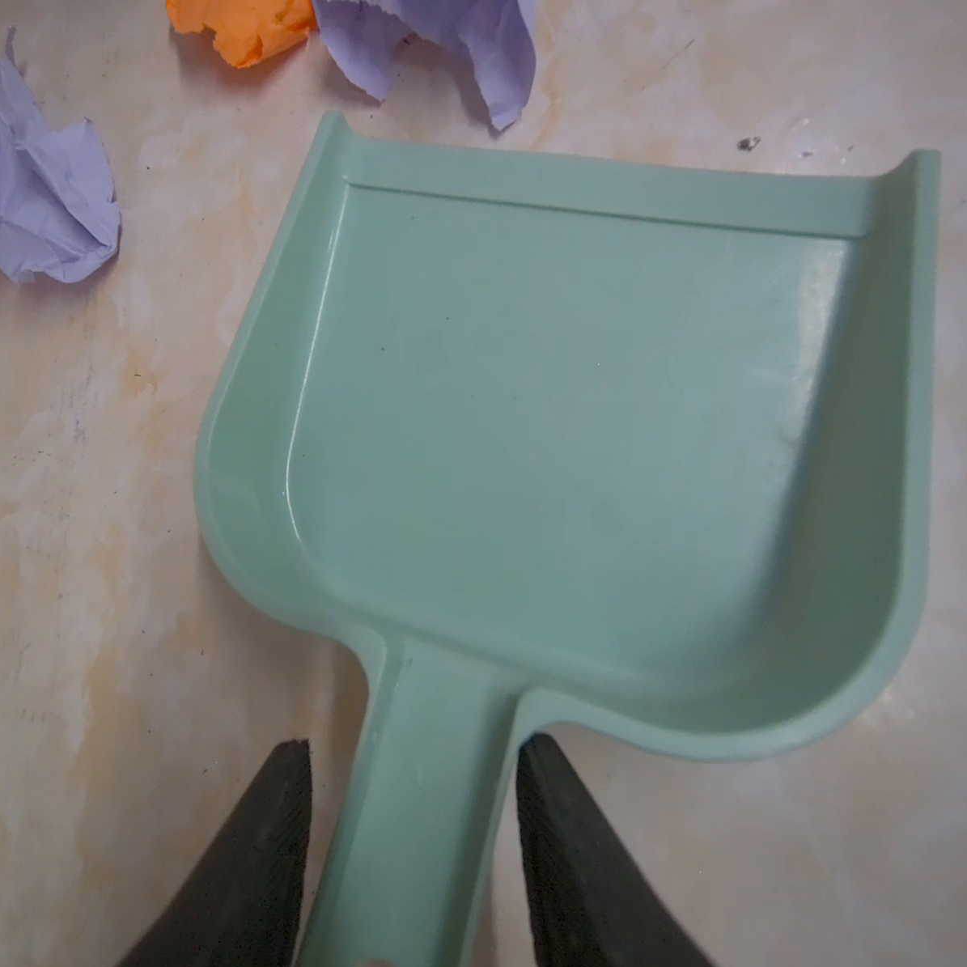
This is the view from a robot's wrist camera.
- As the gripper's camera sees it, which way, up or down, to aim at the teal dustpan? Tell me briefly.
- Needs to go up.
- What's the sideways correction so the jaws line up with the teal dustpan (mm)? Answer in a sentence.
- It comes to 40 millimetres right.
- How far does the TCP still need to travel forward to reach the level of the teal dustpan (mm)? Answer in a sentence.
- That'd be 58 millimetres.
